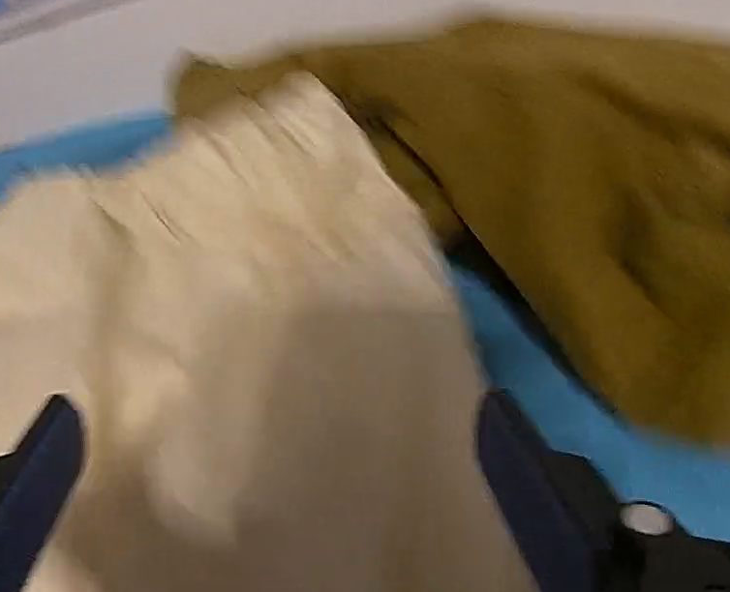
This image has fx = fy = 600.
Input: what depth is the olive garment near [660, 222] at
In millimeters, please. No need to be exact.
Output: 161
